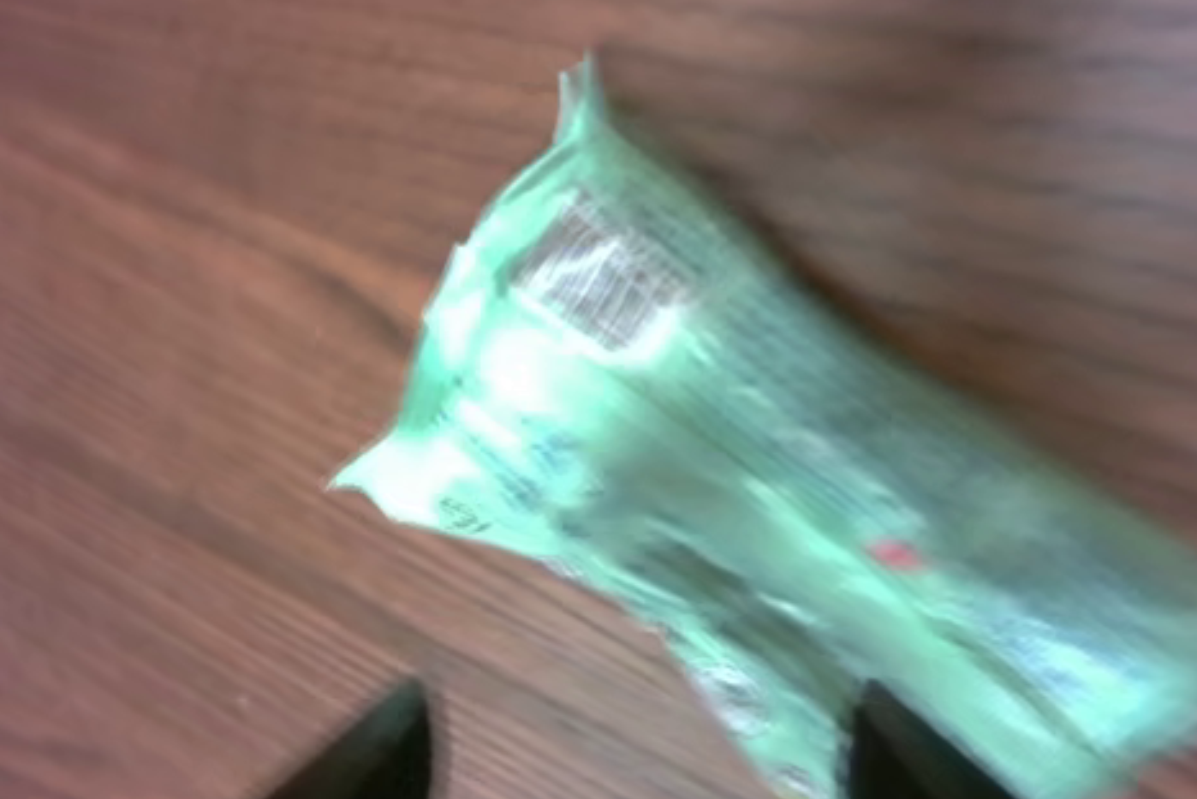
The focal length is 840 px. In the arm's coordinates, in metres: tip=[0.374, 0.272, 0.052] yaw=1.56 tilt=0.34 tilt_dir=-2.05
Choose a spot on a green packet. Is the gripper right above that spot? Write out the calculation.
Green packet: pixel (658, 432)
Spot straight below the gripper: (710, 580)
Offset right in the image ≈ -0.007 m
Offset up in the image ≈ 0.024 m
Image right, in the arm's axes = (cos(yaw), sin(yaw)) = (cos(1.56), sin(1.56)) = (0.011, 1.000)
Image up, in the arm's axes = (-sin(yaw), cos(yaw)) = (-1.000, 0.011)
Move = offset right * image right + offset up * image up = -0.007 * (0.011, 1.000) + 0.024 * (-1.000, 0.011) = (-0.024, -0.007) m
New position = tip + move = (0.374, 0.272) + (-0.024, -0.007) = (0.350, 0.265) m
Length of the move = sqrt((-0.024)^2 + (-0.007)^2) = 0.025 m
Lined up (within 0.02 m)? 0.025 >= 0.02, so no
